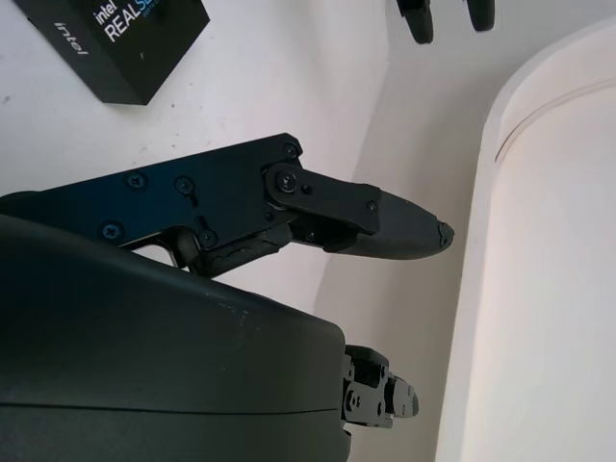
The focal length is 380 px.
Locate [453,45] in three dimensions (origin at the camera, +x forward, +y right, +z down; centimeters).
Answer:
(116.3, 42.7, -57.8)

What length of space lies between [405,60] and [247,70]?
0.982 meters

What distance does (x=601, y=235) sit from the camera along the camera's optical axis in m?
0.836

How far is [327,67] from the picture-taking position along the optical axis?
59.2cm

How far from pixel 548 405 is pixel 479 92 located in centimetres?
85.9

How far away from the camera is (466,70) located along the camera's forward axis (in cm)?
115.6

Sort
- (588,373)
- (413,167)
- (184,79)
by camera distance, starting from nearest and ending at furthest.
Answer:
1. (184,79)
2. (588,373)
3. (413,167)

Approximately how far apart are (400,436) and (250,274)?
63.3 centimetres

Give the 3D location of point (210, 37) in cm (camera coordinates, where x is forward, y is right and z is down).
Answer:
(33.7, -9.5, -17.5)

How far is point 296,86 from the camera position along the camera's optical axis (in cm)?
50.7

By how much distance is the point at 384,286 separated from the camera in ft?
3.333

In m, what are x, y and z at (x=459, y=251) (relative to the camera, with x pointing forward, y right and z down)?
(0.984, 0.374, 0.051)

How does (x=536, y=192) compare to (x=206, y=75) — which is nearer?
(x=206, y=75)

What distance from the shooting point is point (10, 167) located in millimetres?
206

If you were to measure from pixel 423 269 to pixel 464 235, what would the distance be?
0.463 feet

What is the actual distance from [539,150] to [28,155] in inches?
44.04

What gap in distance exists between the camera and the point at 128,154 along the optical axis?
27.6 centimetres

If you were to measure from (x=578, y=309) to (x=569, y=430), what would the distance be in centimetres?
24.4

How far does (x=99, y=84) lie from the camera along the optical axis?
23.2cm

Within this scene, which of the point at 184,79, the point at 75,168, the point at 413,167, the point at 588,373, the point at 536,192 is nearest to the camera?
the point at 75,168

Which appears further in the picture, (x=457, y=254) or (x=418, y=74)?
(x=418, y=74)

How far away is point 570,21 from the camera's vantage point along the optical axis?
3.291ft

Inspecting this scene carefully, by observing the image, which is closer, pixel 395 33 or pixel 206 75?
pixel 206 75
